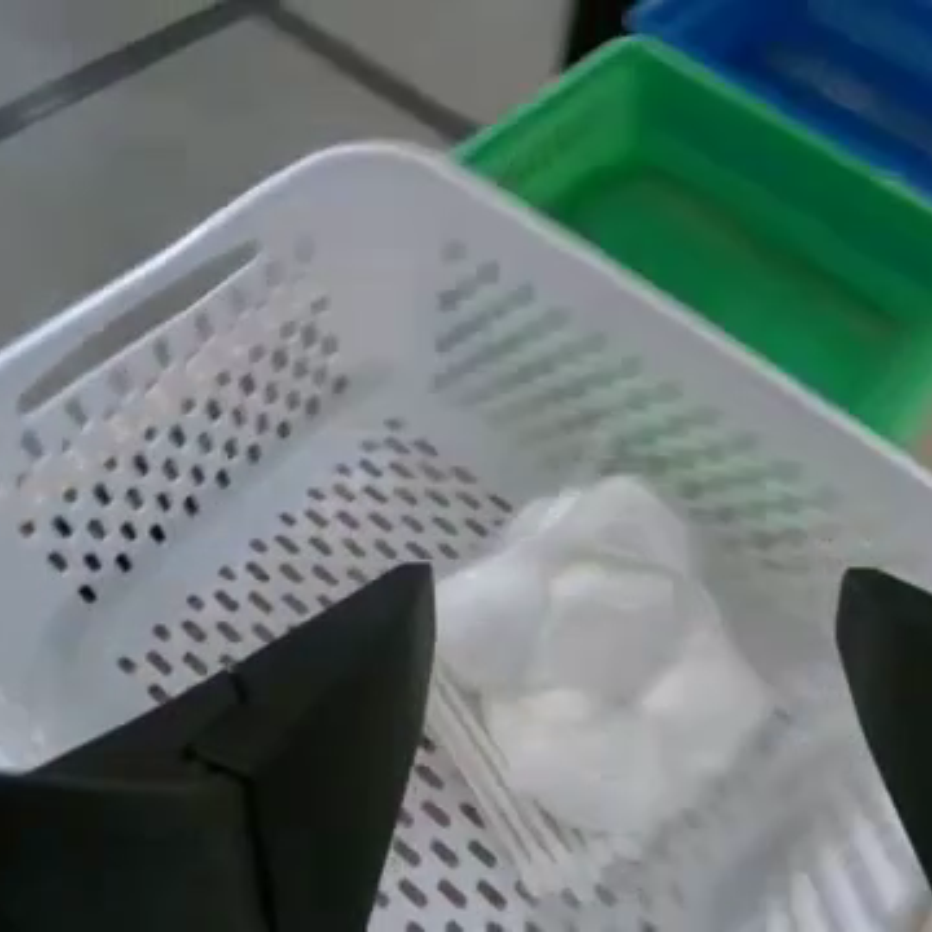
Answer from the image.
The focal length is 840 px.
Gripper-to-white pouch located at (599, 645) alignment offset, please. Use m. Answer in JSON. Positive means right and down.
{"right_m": -0.003, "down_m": 0.035}
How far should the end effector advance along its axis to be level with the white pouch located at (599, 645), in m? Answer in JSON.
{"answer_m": 0.051}
